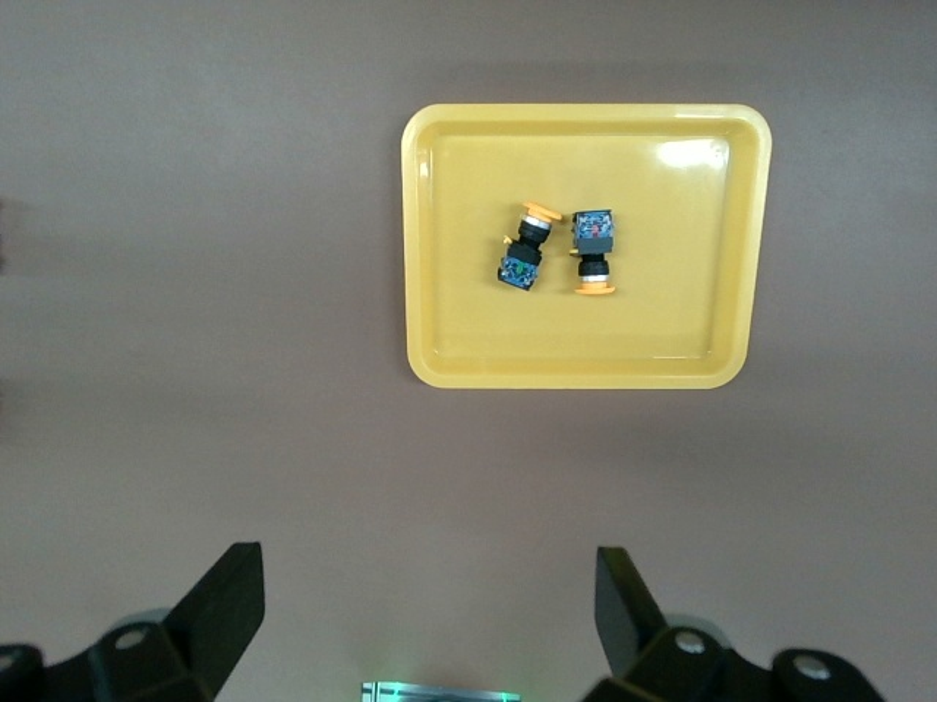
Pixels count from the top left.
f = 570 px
Prompt: Give your best guess for how wide the tray located at column 690, row 293 is. Give it in inches. No need to be exact. Number only.
Response: 13

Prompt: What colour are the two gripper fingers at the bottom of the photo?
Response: Black

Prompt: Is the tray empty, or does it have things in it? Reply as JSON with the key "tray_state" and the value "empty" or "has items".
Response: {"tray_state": "has items"}

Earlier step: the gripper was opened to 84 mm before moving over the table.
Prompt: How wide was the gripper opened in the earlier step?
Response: 84 mm

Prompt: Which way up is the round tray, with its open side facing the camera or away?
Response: The tray is rectangular, not round; its open side faces the camera.

Prompt: What's the camera's distance to the tray located at column 690, row 293 in inches? No need to be exact. Number only.
Response: 22

